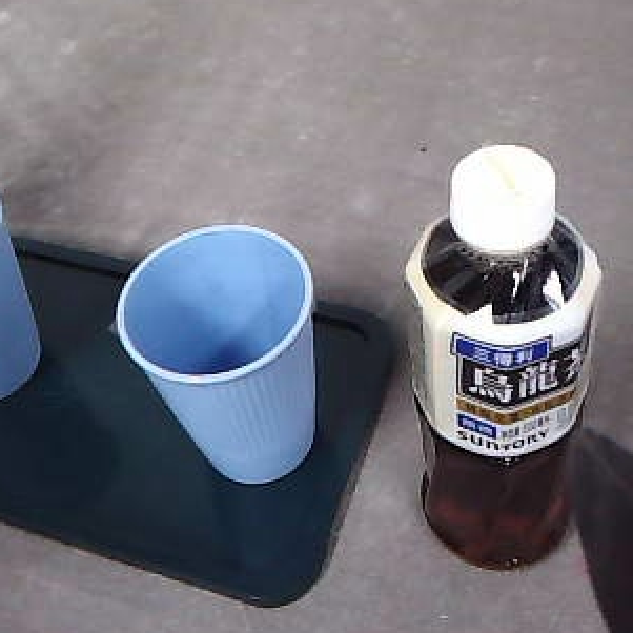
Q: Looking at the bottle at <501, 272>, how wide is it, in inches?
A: about 2.2 in
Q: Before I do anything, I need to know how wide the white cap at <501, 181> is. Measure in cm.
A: about 3.0 cm
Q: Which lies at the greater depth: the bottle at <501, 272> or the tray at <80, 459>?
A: the tray
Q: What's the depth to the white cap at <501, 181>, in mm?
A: about 279 mm
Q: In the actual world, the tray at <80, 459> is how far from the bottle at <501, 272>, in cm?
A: about 26.4 cm
